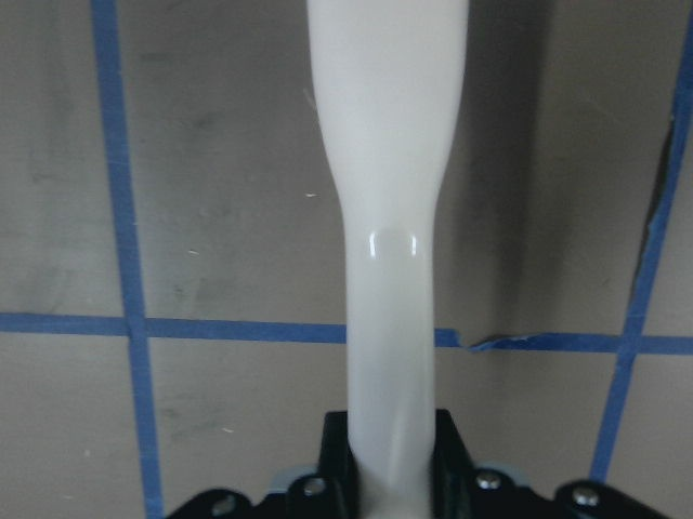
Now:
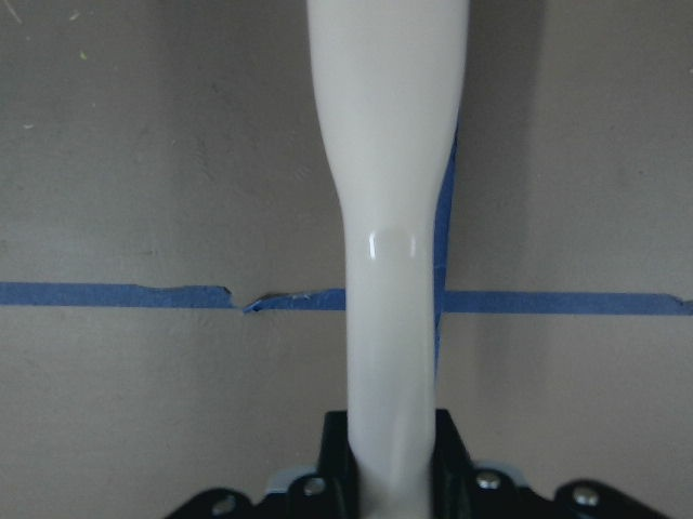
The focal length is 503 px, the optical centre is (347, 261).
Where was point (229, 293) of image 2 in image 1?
[456, 335]
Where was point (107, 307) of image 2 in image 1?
hidden
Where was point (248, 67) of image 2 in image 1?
[506, 150]
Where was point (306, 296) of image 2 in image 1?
[524, 339]
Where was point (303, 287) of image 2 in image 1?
[522, 330]
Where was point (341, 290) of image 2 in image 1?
[554, 334]
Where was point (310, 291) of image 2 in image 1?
[527, 334]
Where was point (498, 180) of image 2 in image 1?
out of view
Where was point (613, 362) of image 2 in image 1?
out of view
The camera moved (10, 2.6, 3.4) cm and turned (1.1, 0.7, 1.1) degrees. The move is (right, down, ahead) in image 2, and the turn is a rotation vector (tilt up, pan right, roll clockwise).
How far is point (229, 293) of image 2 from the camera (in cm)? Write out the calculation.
In image 1: (456, 335)
Lens distortion: small
Without the rotation = (456, 335) rotated by (-1.1, -0.7, -1.1) degrees = (451, 343)
Parallax in x = 451 - 229 = 222 px
Pixels from centre = 451 - 347 = 104 px
Depth = (focal length * move right - pixels from centre * move ahead) / parallax = (503 * 10 - 104 * 3.4) / 222 = (5030 - 353.6) / 222 = 4676.4 / 222 = 21.1 cm
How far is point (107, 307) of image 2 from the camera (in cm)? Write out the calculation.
In image 1: hidden, so can't triangulate
Depth by eye ≈ 20.8 cm
